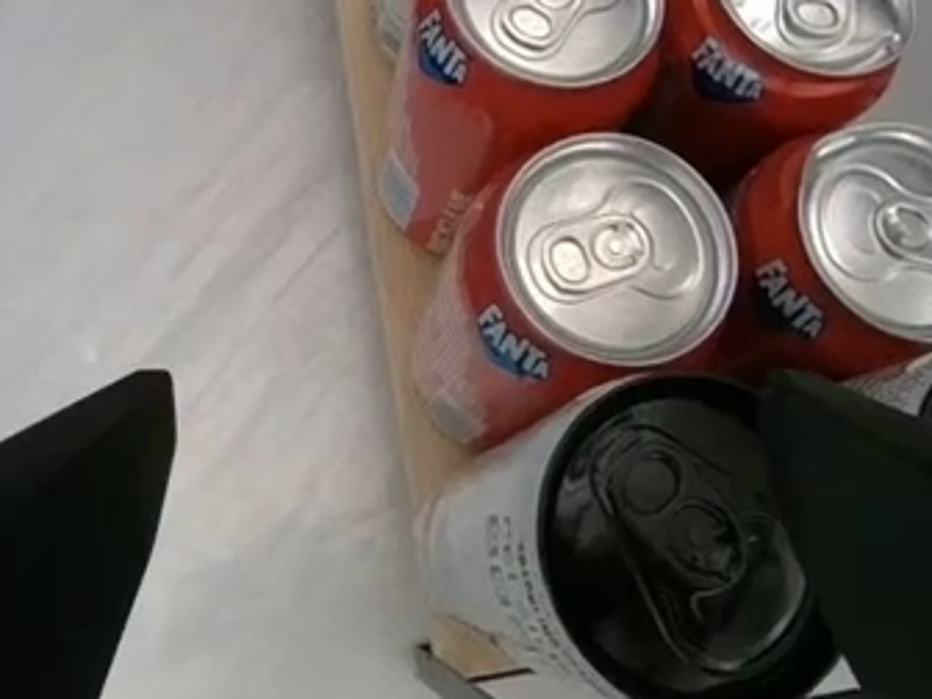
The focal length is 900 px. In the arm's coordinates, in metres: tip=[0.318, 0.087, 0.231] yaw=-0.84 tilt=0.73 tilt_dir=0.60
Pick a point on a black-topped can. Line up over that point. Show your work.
Black-topped can: pixel (606, 550)
Where the gripper would land: (333, 537)
Error right in the image ≈ 0.031 m
Error up in the image ≈ -0.015 m
Image right, in the arm's axes = (cos(yaw), sin(yaw)) = (cos(-0.84), sin(-0.84)) = (0.667, -0.745)
Image up, in the arm's axes = (-sin(yaw), cos(yaw)) = (0.745, 0.667)
Move = error right × image right + error up × image up = 0.031 × (0.667, -0.745) + (-0.015) × (0.745, 0.667) = (0.010, -0.033) m
Target = tip + move = (0.318, 0.087) + (0.010, -0.033) = (0.328, 0.054) m
Distance to move = √(0.010² + (-0.033)²) = 0.034 m
Lined up before moving (within 0.02 m)? 0.034 ≥ 0.02, so no
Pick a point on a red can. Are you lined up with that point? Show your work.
Red can: pixel (539, 15)
Where the gripper would land: (333, 537)
Error right in the image ≈ 0.037 m
Error up in the image ≈ 0.108 m
Image right, in the arm's axes = (cos(yaw), sin(yaw)) = (cos(-0.84), sin(-0.84)) = (0.667, -0.745)
Image up, in the arm's axes = (-sin(yaw), cos(yaw)) = (0.745, 0.667)
Move = error right × image right + error up × image up = 0.037 × (0.667, -0.745) + 0.108 × (0.745, 0.667) = (0.105, 0.044) m
Target = tip + move = (0.318, 0.087) + (0.105, 0.044) = (0.423, 0.131) m
Distance to move = √(0.105² + 0.044²) = 0.114 m
Lined up (within 0.02 m)? 0.114 ≥ 0.02, so no
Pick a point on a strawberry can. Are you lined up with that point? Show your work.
Strawberry can: pixel (581, 298)
Where the gripper would land: (333, 537)
Error right in the image ≈ 0.042 m
Error up in the image ≈ 0.039 m
Image right, in the arm's axes = (cos(yaw), sin(yaw)) = (cos(-0.84), sin(-0.84)) = (0.667, -0.745)
Image up, in the arm's axes = (-sin(yaw), cos(yaw)) = (0.745, 0.667)
Move = error right × image right + error up × image up = 0.042 × (0.667, -0.745) + 0.039 × (0.745, 0.667) = (0.057, -0.005) m
Target = tip + move = (0.318, 0.087) + (0.057, -0.005) = (0.375, 0.082) m
Distance to move = √(0.057² + (-0.005)²) = 0.057 m
Lined up (within 0.02 m)? 0.057 ≥ 0.02, so no
